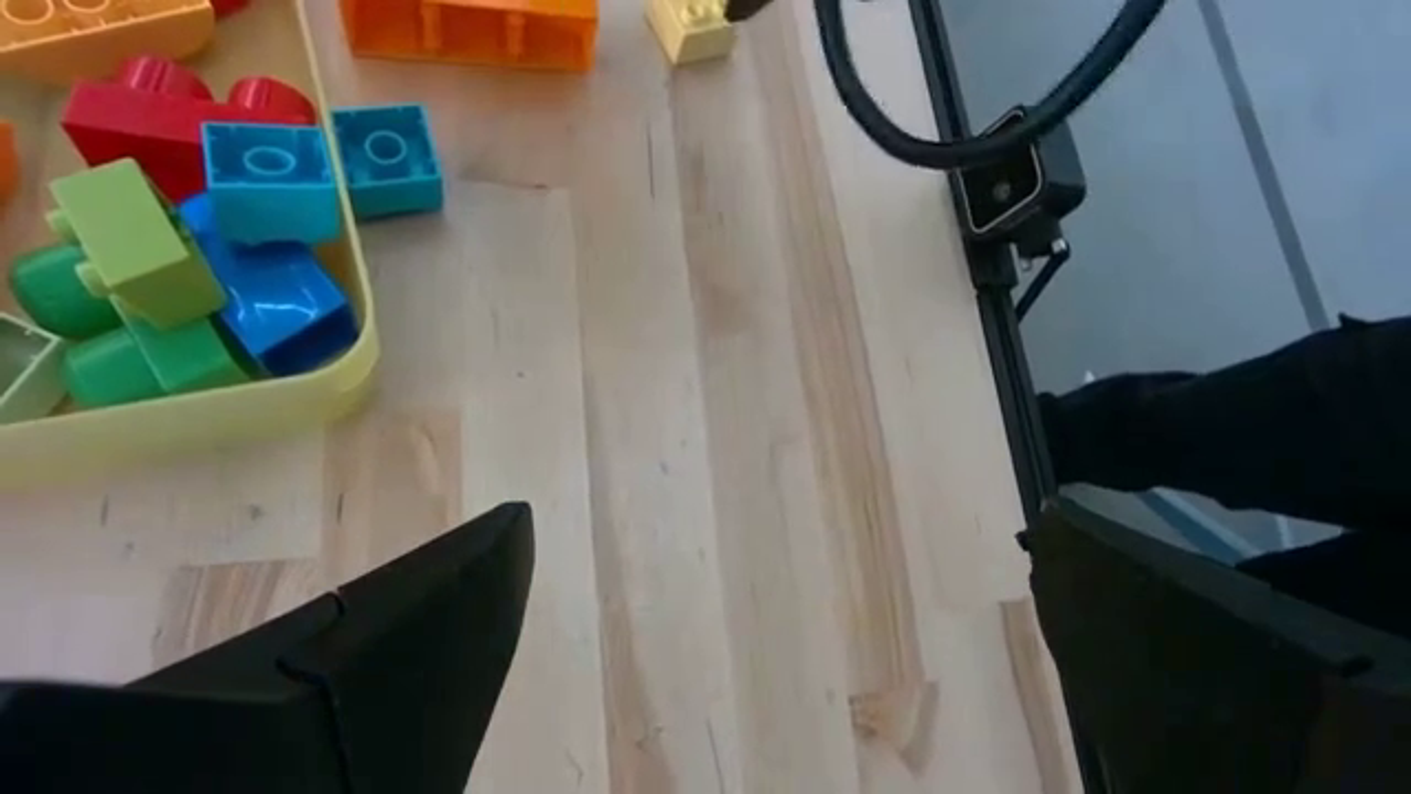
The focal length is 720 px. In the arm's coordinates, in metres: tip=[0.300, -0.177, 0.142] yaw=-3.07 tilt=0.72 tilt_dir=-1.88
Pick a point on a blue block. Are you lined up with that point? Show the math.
Blue block: pixel (272, 186)
Where the gripper would land, going straight down: (607, 588)
Gap right in the image: about -0.110 m
Gap up in the image: about 0.106 m
Image right, in the arm's axes = (cos(yaw), sin(yaw)) = (cos(-3.07), sin(-3.07)) = (-0.997, -0.072)
Image up, in the arm's axes = (-sin(yaw), cos(yaw)) = (0.072, -0.997)
Move = gap right * image right + gap up * image up = -0.110 * (-0.997, -0.072) + 0.106 * (0.072, -0.997) = (0.117, -0.098) m
Target = tip + move = (0.300, -0.177) + (0.117, -0.098) = (0.417, -0.275) m
Distance to move = sqrt(0.117^2 + (-0.098)^2) = 0.153 m
Lined up (within 0.02 m)? 0.153 >= 0.02, so no
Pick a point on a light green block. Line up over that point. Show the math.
Light green block: pixel (144, 267)
Where the gripper would land, going straight down: (607, 588)
Gap right in the image: about -0.131 m
Gap up in the image: about 0.073 m
Image right, in the arm's axes = (cos(yaw), sin(yaw)) = (cos(-3.07), sin(-3.07)) = (-0.997, -0.072)
Image up, in the arm's axes = (-sin(yaw), cos(yaw)) = (0.072, -0.997)
Move = gap right * image right + gap up * image up = -0.131 * (-0.997, -0.072) + 0.073 * (0.072, -0.997) = (0.136, -0.063) m
Target = tip + move = (0.300, -0.177) + (0.136, -0.063) = (0.436, -0.240) m
Distance to move = sqrt(0.136^2 + (-0.063)^2) = 0.150 m
Lined up before moving (within 0.02 m)? 0.150 >= 0.02, so no
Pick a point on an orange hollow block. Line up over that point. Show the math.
Orange hollow block: pixel (525, 34)
Where the gripper would land, going straight down: (607, 588)
Gap right in the image: about -0.046 m
Gap up in the image: about 0.216 m
Image right, in the arm's axes = (cos(yaw), sin(yaw)) = (cos(-3.07), sin(-3.07)) = (-0.997, -0.072)
Image up, in the arm's axes = (-sin(yaw), cos(yaw)) = (0.072, -0.997)
Move = gap right * image right + gap up * image up = -0.046 * (-0.997, -0.072) + 0.216 * (0.072, -0.997) = (0.061, -0.212) m
Target = tip + move = (0.300, -0.177) + (0.061, -0.212) = (0.361, -0.389) m
Distance to move = sqrt(0.061^2 + (-0.212)^2) = 0.221 m
Lined up before moving (within 0.02 m)? 0.221 >= 0.02, so no
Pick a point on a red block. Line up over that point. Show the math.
Red block: pixel (135, 117)
Where the gripper would land, going straight down: (607, 588)
Gap right in the image: about -0.158 m
Gap up in the image: about 0.136 m
Image right, in the arm's axes = (cos(yaw), sin(yaw)) = (cos(-3.07), sin(-3.07)) = (-0.997, -0.072)
Image up, in the arm's axes = (-sin(yaw), cos(yaw)) = (0.072, -0.997)
Move = gap right * image right + gap up * image up = -0.158 * (-0.997, -0.072) + 0.136 * (0.072, -0.997) = (0.167, -0.124) m
Target = tip + move = (0.300, -0.177) + (0.167, -0.124) = (0.467, -0.301) m
Distance to move = sqrt(0.167^2 + (-0.124)^2) = 0.208 m
Lined up before moving (within 0.02 m)? 0.208 >= 0.02, so no
